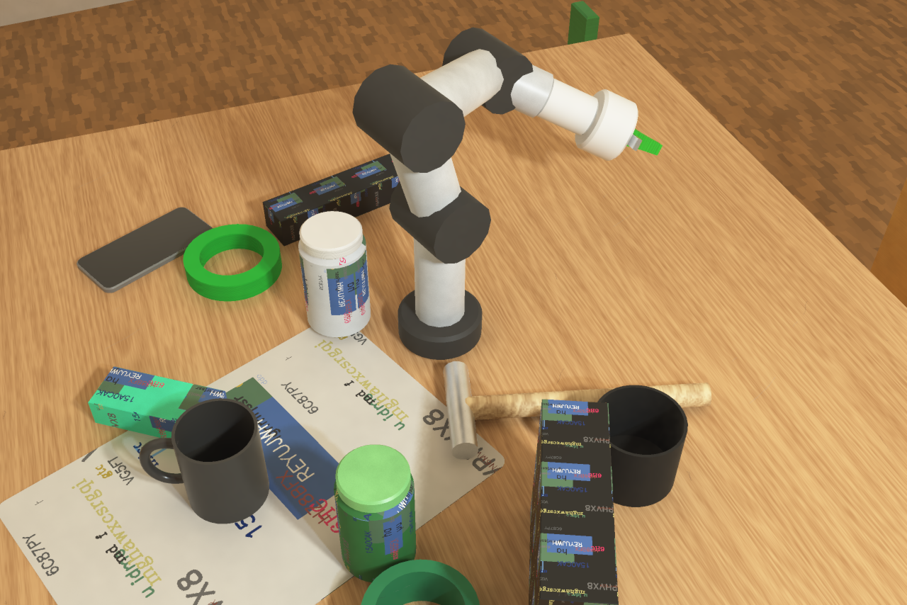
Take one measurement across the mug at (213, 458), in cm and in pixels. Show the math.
Physical size ≈ 11.5 cm
Edges: (179, 417), (256, 511)
Apparent size = √((256 − 179)² + (511 − 417)²) = 122 px
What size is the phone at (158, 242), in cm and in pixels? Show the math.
Physical size ≈ 15.5 cm
Edges: (90, 278), (202, 220)
Apparent size = √((202 − 90)² + (278 − 220)²) = 126 px
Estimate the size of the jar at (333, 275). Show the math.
Physical size ≈ 14.1 cm
Edges: (329, 211), (338, 336)
Apparent size = √((338 − 329)² + (336 − 211)²) = 125 px
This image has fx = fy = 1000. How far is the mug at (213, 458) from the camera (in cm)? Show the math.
Distance from the camera = focal length × physical size ÷ apparent size = 1000 × 11.5 ÷ 122 = 94.3 cm
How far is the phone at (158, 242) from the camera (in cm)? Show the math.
Distance from the camera = focal length × physical size ÷ apparent size = 1000 × 15.5 ÷ 126 = 123.0 cm
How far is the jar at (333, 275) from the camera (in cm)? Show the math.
Distance from the camera = focal length × physical size ÷ apparent size = 1000 × 14.1 ÷ 125 = 112.8 cm
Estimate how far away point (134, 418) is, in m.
1.010
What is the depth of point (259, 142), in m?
1.407
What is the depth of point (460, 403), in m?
1.024
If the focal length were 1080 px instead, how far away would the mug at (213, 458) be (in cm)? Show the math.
Distance from the camera = focal length × physical size ÷ apparent size = 1080 × 11.5 ÷ 122 = 101.8 cm
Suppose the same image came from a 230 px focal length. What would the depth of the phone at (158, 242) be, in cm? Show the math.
Distance from the camera = focal length × physical size ÷ apparent size = 230 × 15.5 ÷ 126 = 28.3 cm
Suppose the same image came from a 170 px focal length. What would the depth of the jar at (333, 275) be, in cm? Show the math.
Distance from the camera = focal length × physical size ÷ apparent size = 170 × 14.1 ÷ 125 = 19.2 cm
